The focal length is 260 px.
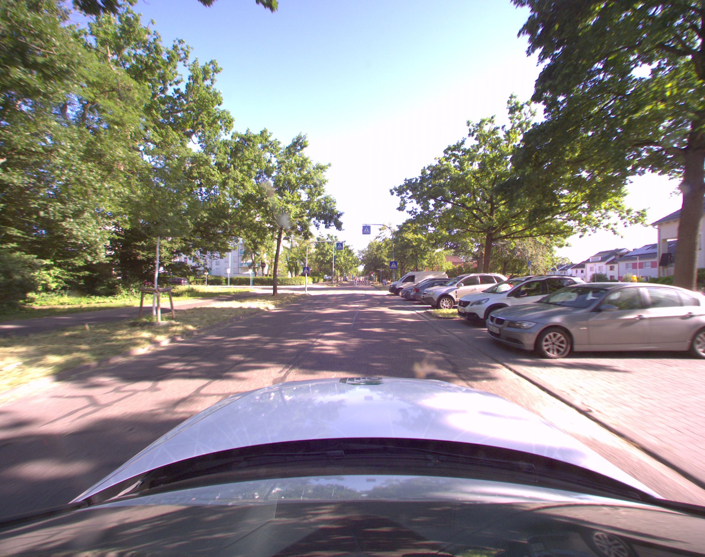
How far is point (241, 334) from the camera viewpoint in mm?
7307

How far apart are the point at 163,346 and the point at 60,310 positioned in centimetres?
832

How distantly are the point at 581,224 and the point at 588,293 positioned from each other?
13653 mm

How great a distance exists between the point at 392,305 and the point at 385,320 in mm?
5720

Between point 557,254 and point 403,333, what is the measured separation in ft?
162

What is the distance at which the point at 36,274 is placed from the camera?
10.5m

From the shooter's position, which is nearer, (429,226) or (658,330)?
(658,330)

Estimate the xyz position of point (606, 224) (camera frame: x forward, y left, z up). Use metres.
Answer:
(14.99, -14.14, 2.92)

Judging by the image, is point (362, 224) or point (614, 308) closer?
point (614, 308)

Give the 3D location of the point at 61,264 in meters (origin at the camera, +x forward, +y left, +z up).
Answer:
(16.89, 18.95, 0.80)

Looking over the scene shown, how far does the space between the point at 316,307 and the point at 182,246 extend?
992cm

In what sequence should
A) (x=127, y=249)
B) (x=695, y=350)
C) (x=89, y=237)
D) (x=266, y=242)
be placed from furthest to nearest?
(x=266, y=242), (x=127, y=249), (x=89, y=237), (x=695, y=350)

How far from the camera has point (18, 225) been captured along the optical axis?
46.6ft

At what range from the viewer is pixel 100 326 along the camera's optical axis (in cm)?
710

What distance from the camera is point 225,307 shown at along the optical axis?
12291 millimetres

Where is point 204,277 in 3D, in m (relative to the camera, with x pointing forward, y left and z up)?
(57.31, 33.17, -0.19)

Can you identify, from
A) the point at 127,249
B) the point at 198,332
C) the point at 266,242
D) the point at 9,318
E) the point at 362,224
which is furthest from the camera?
the point at 266,242

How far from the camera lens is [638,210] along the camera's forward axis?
49.5 ft

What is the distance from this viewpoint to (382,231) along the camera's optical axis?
35.2 metres

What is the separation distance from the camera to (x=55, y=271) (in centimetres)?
1521

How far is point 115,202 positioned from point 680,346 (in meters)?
14.0

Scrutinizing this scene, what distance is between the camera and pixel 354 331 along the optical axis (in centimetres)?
728
